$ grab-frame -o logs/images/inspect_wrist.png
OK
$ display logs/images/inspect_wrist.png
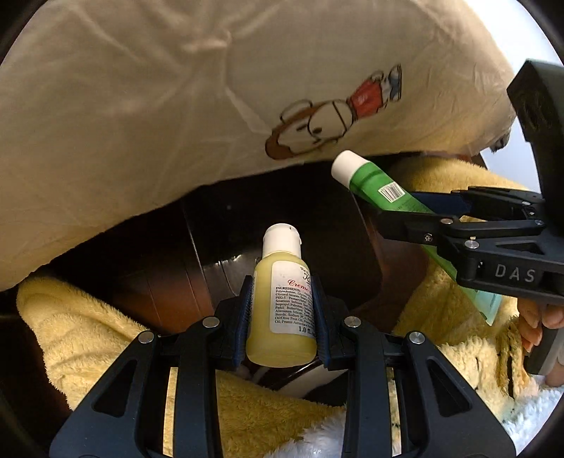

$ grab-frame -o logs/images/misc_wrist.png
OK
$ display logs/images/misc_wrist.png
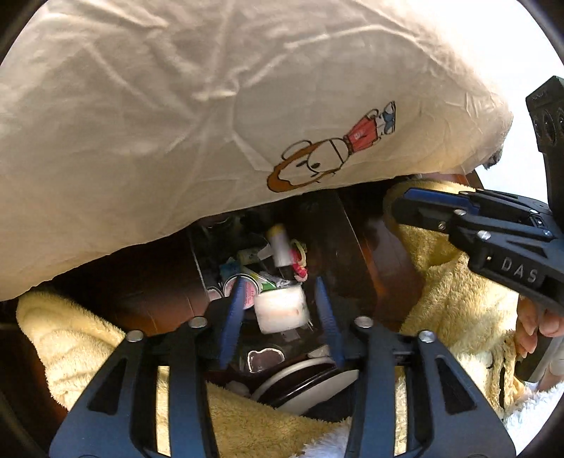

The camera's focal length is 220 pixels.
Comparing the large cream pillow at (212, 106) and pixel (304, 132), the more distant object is pixel (304, 132).
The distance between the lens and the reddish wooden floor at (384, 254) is 49.9 cm.
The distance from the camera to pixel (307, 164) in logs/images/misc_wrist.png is 17.1 cm.
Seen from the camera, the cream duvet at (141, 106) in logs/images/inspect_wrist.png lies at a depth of 7.1 cm.
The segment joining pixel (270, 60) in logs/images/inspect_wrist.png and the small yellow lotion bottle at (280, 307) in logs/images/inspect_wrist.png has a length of 11.1 cm.
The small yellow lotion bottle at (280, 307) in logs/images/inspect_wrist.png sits 8.5 cm from the camera.
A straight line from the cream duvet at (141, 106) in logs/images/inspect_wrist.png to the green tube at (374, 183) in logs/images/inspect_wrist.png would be 14.4 cm long.
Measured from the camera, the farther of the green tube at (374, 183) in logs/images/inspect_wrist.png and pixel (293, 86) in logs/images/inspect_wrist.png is the green tube at (374, 183) in logs/images/inspect_wrist.png.
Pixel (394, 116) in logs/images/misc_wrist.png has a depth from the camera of 14.2 cm.
